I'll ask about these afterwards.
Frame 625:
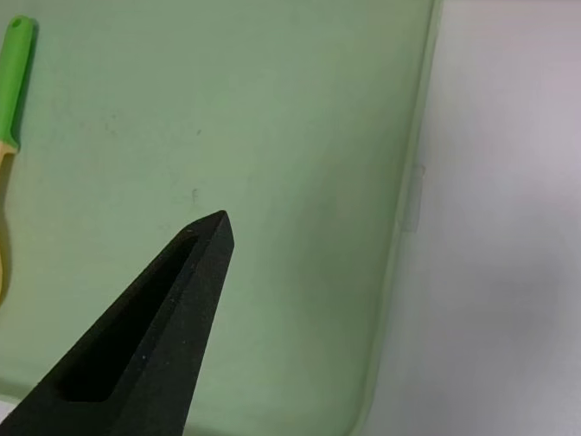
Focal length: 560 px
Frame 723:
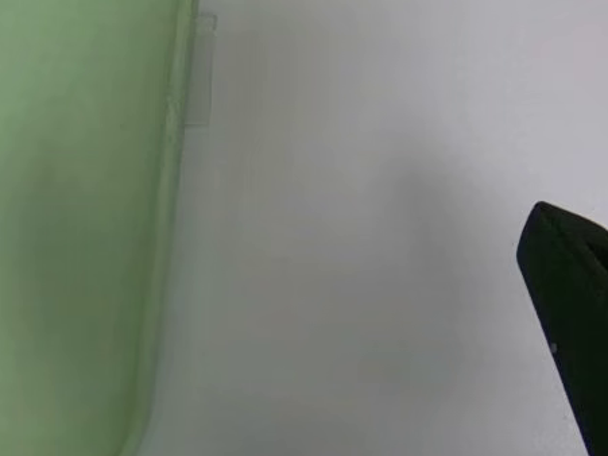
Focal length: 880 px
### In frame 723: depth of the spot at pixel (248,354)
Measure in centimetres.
22.2cm

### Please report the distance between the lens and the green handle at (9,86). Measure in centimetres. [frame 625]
34.1cm

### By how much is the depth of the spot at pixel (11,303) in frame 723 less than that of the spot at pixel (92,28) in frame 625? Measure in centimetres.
11.4cm

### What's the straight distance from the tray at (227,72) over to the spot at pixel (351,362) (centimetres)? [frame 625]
16.0cm

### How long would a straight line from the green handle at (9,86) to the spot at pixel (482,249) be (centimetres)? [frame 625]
26.8cm

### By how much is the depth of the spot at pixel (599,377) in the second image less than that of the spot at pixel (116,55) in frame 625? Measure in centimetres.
22.9cm

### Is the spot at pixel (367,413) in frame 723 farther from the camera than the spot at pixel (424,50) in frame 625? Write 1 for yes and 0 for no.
0

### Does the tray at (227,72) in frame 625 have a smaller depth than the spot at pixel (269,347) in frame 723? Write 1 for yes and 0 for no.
0

